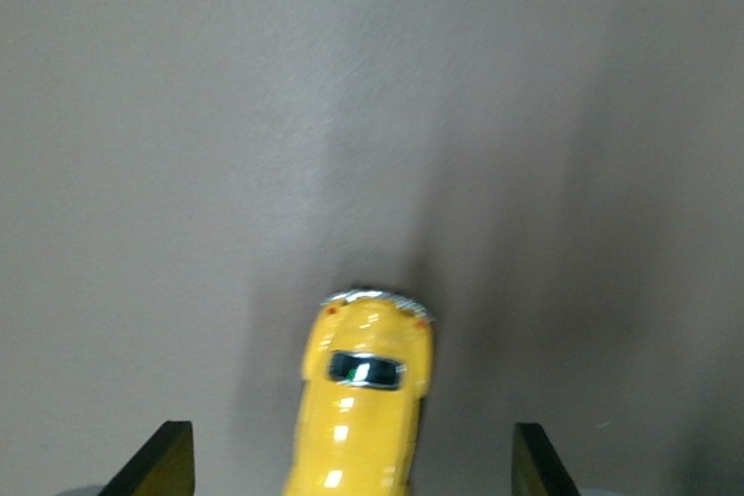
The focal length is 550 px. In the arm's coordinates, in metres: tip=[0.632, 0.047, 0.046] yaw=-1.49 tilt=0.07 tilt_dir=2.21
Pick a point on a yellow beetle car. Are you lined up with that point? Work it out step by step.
Yellow beetle car: pixel (367, 358)
Going straight down, the gripper lands at: (362, 403)
Error right in the image ≈ 0.002 m
Error up in the image ≈ 0.015 m
Image right, in the arm's axes = (cos(yaw), sin(yaw)) = (cos(-1.49), sin(-1.49)) = (0.081, -0.997)
Image up, in the arm's axes = (-sin(yaw), cos(yaw)) = (0.997, 0.081)
Move = error right × image right + error up × image up = 0.002 × (0.081, -0.997) + 0.015 × (0.997, 0.081) = (0.015, -0.001) m
Goal = tip + move = (0.632, 0.047) + (0.015, -0.001) = (0.647, 0.046) m
Distance to move = √(0.015² + (-0.001)²) = 0.015 m
Lined up (within 0.02 m)? 0.015 < 0.02, so yes
